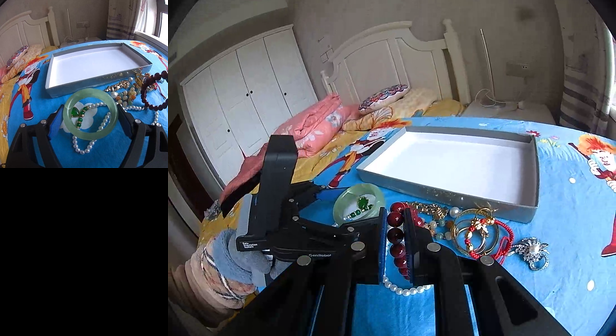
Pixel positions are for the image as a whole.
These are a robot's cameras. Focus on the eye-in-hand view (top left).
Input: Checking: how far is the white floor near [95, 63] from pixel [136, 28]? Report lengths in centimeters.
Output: I'd say 70.7 centimeters.
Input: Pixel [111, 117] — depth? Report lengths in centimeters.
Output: Looks like 9.3 centimeters.
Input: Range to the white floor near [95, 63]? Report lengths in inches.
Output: I'd say 9.2 inches.
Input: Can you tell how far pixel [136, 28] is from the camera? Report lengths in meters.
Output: Maybe 0.493 meters.
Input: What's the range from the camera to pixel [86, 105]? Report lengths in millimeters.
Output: 149 millimeters.
